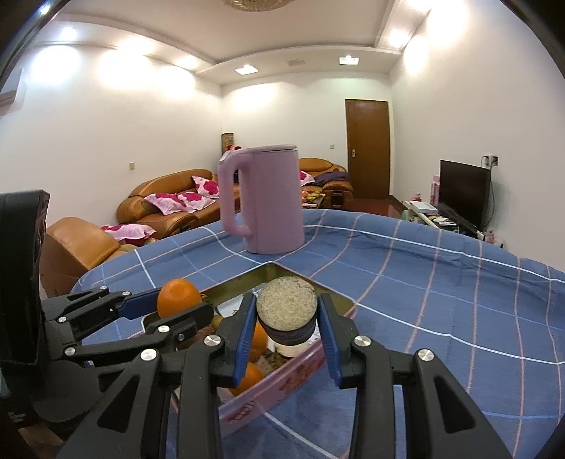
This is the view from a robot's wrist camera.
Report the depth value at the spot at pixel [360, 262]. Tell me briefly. Seen from the camera, the spot at pixel [360, 262] lies at a depth of 14.8 in.
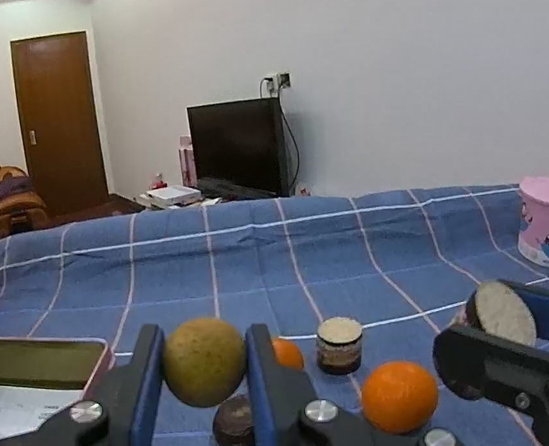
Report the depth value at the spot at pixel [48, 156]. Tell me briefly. Seen from the camera, the spot at pixel [48, 156] lies at a depth of 147.6 in.
